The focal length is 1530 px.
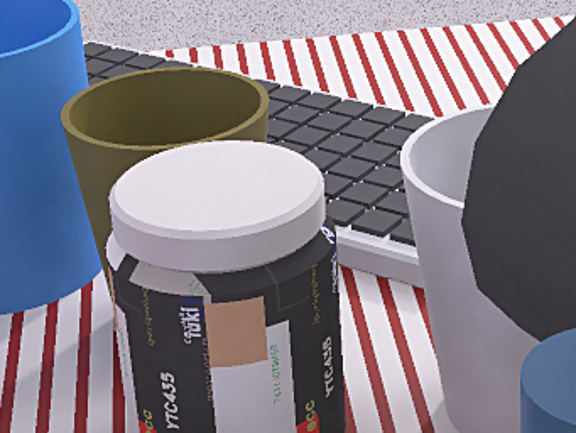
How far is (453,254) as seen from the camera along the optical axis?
0.489 m

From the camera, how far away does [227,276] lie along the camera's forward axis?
18.75 inches

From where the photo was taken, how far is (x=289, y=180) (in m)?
0.497

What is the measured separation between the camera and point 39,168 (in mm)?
615

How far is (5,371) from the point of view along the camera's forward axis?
0.597 metres

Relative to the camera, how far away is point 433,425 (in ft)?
1.788

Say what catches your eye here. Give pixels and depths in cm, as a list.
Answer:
- jar (228, 310): 47.7 cm

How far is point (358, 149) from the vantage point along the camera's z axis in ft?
2.340
